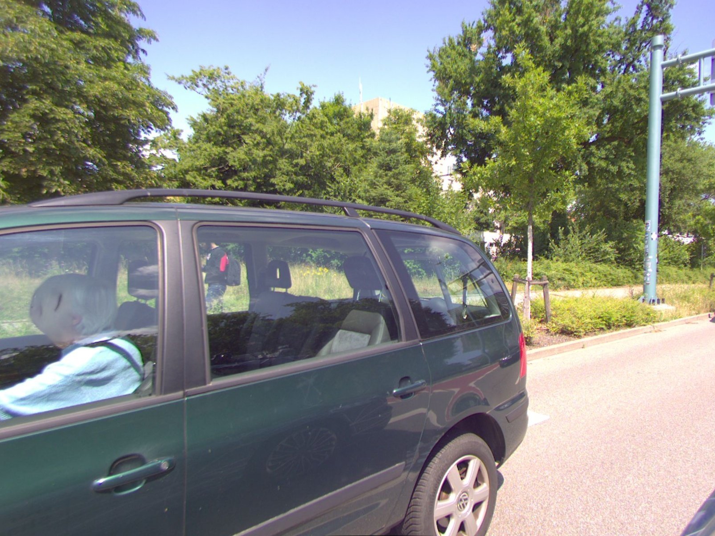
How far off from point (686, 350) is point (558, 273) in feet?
43.2

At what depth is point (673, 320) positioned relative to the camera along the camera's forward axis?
10.8m

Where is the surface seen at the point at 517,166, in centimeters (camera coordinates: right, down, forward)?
(314, -192, 852)

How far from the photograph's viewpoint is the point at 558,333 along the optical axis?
8.43 metres

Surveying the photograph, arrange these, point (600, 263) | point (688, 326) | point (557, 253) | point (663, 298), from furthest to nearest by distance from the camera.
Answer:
point (557, 253), point (600, 263), point (663, 298), point (688, 326)

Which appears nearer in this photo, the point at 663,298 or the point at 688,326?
the point at 688,326

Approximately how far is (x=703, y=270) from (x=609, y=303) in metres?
33.0

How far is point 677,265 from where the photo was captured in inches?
1209

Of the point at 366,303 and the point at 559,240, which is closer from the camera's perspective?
the point at 366,303

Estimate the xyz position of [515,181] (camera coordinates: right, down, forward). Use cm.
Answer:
(305, -161, 841)

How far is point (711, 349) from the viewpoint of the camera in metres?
7.62

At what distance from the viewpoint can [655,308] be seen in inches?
426

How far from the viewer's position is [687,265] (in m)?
33.5

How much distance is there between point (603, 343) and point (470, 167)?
416 cm

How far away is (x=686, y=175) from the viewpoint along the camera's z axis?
34972 millimetres

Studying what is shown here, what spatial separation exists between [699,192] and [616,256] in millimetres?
16905

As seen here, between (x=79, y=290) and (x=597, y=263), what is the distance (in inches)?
982

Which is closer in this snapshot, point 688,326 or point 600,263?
point 688,326

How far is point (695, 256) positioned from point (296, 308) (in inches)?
1669

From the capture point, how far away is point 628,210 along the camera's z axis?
3335cm

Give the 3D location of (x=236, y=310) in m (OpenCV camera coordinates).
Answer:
(-0.86, 0.29, 3.23)

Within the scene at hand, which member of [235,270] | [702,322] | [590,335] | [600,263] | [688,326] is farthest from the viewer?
[600,263]

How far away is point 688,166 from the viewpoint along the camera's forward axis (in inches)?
1202
